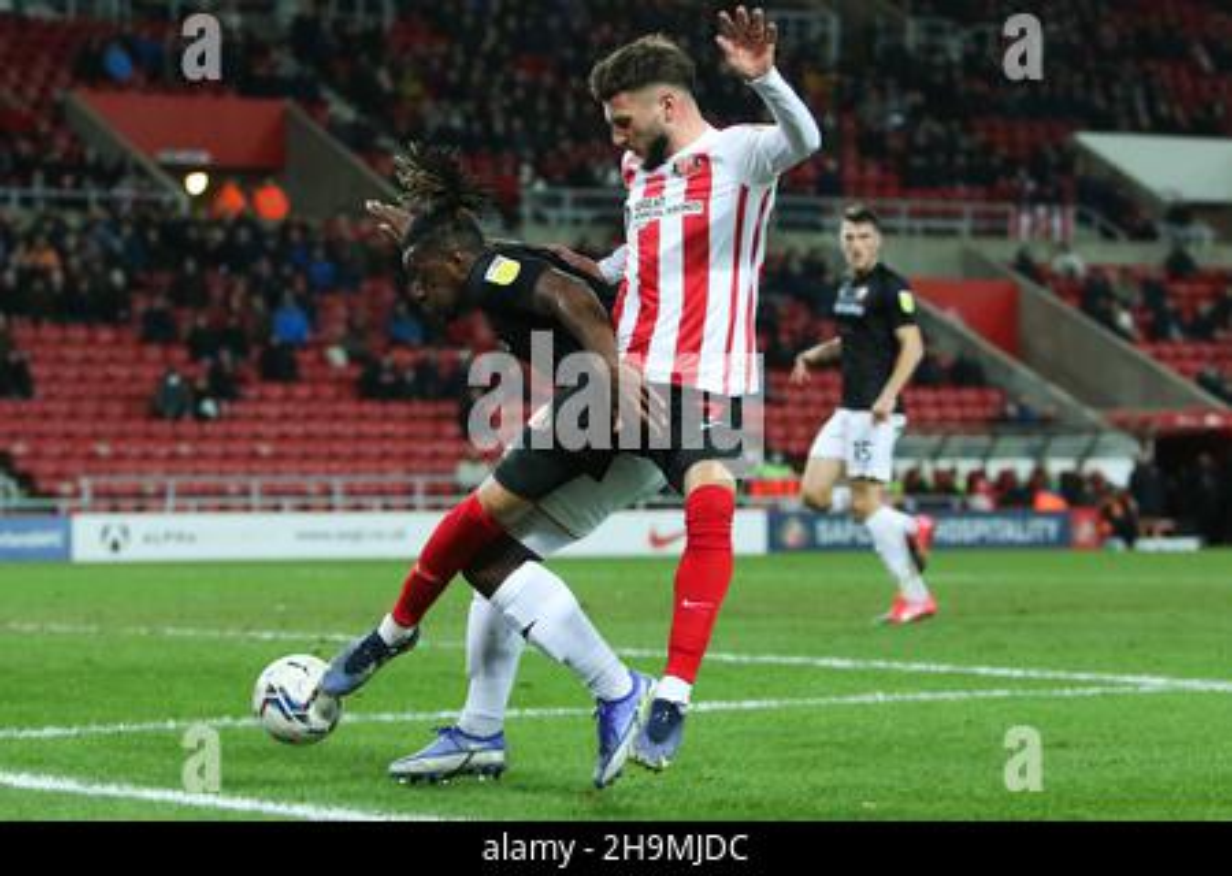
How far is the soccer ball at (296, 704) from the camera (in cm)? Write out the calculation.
Opposite edges: (295, 653), (295, 744)
Actual span: about 30.2 cm
Apparent span = 744 - 653 = 91 px
Focal length: about 2520 px
Distance = focal length * actual span / apparent span = 2520 * 30.2 / 91 = 836.3 cm
